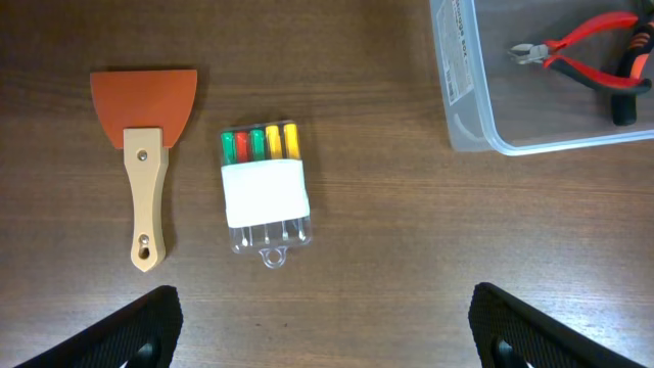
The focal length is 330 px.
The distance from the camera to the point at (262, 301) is 31.1 centimeters.
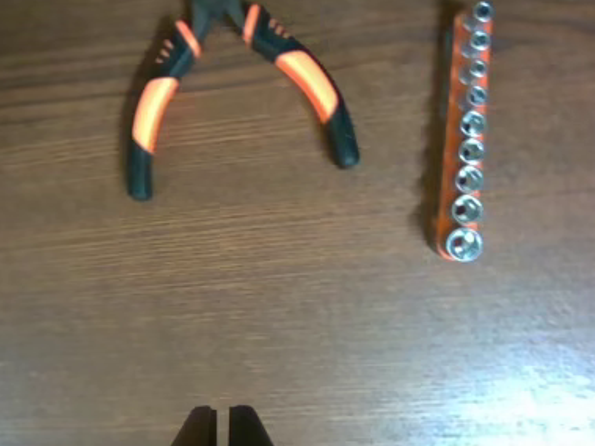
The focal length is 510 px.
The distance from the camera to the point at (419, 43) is 27.3 centimeters.
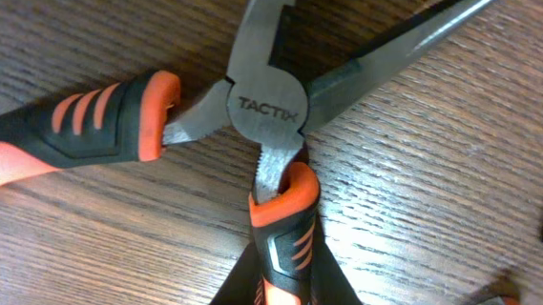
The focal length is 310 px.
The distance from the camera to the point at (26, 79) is 7.5 centimeters.
